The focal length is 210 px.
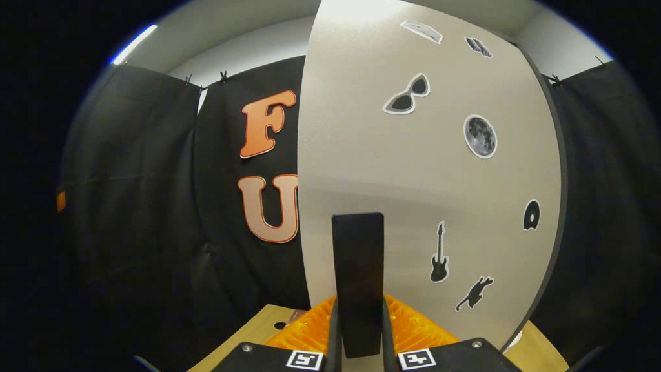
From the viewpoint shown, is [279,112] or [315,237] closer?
[315,237]

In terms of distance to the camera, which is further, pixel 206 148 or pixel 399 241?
pixel 206 148

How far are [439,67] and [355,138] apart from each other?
12.0 centimetres

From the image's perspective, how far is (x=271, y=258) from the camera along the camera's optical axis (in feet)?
1.847

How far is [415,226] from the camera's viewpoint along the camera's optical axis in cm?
14.8

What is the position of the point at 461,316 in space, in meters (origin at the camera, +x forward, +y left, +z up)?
(0.145, -0.136, -0.158)

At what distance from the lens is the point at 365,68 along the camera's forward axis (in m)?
0.150

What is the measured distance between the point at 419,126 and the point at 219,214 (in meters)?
0.653

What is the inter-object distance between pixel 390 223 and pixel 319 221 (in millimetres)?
54

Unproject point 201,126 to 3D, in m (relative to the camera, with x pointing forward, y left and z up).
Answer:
(0.629, 0.486, 0.255)

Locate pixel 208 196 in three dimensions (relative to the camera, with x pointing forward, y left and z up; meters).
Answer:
(0.612, 0.414, -0.028)

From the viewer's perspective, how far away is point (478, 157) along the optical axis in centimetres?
14.5

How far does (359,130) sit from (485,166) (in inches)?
4.61

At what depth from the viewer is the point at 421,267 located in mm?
148

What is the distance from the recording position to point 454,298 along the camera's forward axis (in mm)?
147

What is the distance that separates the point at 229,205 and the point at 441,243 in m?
0.610

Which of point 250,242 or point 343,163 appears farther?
point 250,242

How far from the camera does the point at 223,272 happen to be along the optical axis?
602 millimetres

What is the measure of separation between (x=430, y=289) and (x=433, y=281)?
10mm

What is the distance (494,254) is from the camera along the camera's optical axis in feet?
0.471

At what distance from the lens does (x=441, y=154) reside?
0.482 feet
